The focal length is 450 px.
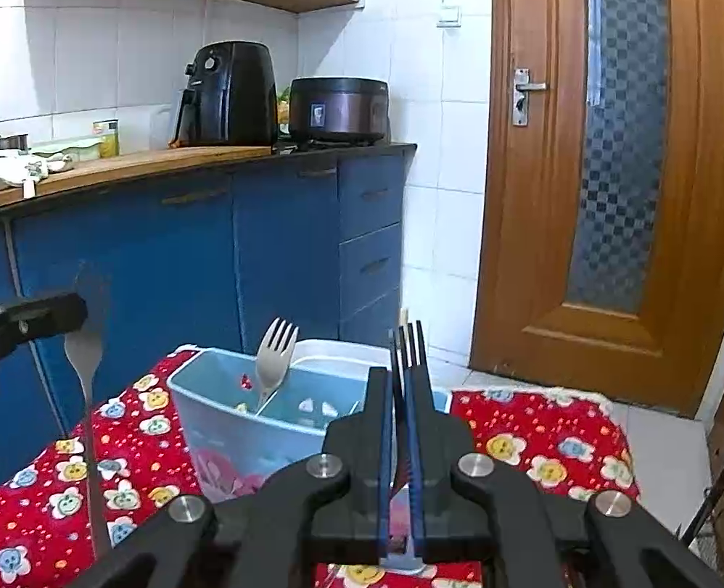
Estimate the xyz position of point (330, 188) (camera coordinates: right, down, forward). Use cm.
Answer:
(-8.5, -27.8, 115.0)

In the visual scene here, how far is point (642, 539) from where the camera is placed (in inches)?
2.07

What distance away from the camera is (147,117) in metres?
1.127

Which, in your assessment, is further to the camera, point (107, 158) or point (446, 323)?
point (446, 323)

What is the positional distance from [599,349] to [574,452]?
1.079 m

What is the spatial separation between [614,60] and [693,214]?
1.684 ft

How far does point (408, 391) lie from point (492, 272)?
1.384 m

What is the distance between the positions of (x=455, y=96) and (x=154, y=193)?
101.9 cm

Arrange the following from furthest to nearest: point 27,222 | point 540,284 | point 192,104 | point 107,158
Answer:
1. point 540,284
2. point 192,104
3. point 107,158
4. point 27,222

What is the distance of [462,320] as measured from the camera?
1.581 metres

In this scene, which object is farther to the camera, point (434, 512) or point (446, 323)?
point (446, 323)

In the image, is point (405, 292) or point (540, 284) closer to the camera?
point (540, 284)

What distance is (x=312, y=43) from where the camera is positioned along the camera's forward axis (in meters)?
1.525

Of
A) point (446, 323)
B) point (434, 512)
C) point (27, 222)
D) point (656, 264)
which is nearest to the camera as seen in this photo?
point (434, 512)

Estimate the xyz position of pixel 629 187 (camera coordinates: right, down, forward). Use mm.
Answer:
(787, -308, 1116)

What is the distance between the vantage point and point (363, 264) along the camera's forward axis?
1.385m

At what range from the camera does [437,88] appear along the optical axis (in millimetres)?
1343

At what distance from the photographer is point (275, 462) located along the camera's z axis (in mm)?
271

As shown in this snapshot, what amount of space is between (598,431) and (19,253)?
800 millimetres

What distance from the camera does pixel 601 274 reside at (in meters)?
1.246

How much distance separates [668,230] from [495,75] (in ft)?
2.342

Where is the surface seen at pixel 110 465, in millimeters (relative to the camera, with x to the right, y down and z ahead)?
(-257, 176, 377)

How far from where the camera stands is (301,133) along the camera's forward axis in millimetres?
1292
